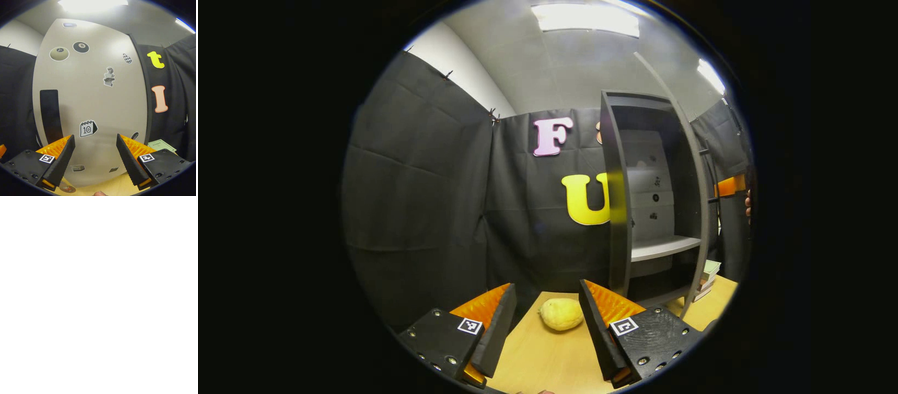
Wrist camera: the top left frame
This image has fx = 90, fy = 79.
Give me the depth of point 162,94. [cm]
Answer:
63.7
depth of point 161,91
[cm]
Answer:
63.8
How far back from the lens is point 156,153, in cm?
Answer:
6.3
Please report the distance between the lens and point 140,68. [cm]
Answer:
28.1
How much larger is the depth of point 158,53 than that of point 120,142, in cm?
Answer:
54.5
From where this photo was taken, how far away is point 165,120, in cm?
Answer:
63.6
Point 165,120 is how far from point 162,94, in cm?
Answer:
29.0
